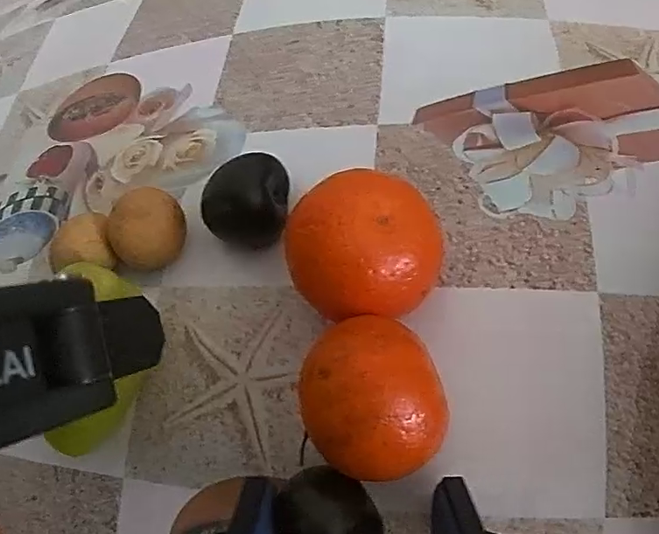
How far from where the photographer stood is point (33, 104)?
0.24 meters

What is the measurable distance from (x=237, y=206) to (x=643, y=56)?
0.531 feet

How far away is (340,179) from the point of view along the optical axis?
131 millimetres

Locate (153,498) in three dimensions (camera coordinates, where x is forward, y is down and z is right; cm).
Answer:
(13.4, 6.3, -5.0)

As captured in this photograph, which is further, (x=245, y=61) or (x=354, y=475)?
(x=245, y=61)

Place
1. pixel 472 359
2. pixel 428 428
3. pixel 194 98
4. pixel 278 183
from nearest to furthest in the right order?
1. pixel 428 428
2. pixel 472 359
3. pixel 278 183
4. pixel 194 98

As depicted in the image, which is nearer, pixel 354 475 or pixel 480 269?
pixel 354 475

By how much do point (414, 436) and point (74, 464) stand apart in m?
0.11

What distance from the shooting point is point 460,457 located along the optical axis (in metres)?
0.12

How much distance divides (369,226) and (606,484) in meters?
0.09

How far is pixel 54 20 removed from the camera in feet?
0.92

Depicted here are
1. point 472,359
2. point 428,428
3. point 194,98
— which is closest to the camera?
point 428,428

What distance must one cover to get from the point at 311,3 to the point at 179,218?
122mm

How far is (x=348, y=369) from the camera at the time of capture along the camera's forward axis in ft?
0.35

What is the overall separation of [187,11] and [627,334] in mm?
236

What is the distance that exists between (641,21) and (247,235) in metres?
0.18

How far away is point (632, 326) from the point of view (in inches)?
5.06

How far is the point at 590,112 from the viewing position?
0.16m

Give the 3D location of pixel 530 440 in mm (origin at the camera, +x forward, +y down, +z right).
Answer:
(121, 42, 50)

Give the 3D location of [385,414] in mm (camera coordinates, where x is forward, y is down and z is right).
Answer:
(103, 29, 11)

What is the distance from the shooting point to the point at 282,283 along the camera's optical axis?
15.7 cm

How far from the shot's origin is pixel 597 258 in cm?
14.0

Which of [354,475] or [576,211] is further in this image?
[576,211]
